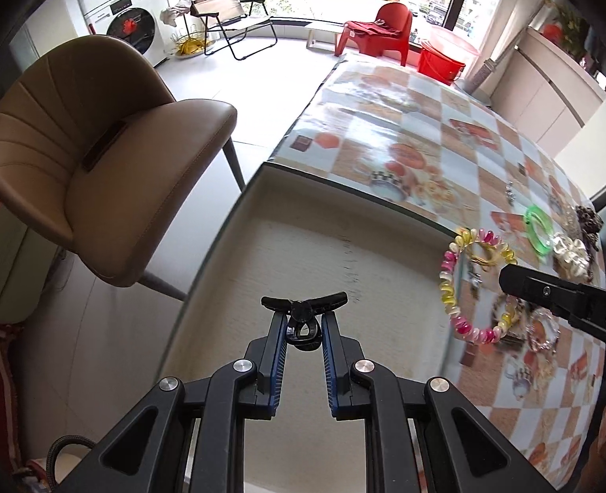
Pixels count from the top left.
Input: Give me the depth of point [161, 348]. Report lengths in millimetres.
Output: about 700 mm
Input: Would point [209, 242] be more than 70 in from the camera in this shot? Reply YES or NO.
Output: NO
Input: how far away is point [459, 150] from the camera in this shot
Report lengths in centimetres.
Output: about 29.5 cm
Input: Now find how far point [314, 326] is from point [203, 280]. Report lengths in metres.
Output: about 0.111 m
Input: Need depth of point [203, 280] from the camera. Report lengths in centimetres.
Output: about 18.7 cm
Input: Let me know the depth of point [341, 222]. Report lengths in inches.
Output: about 9.3 in
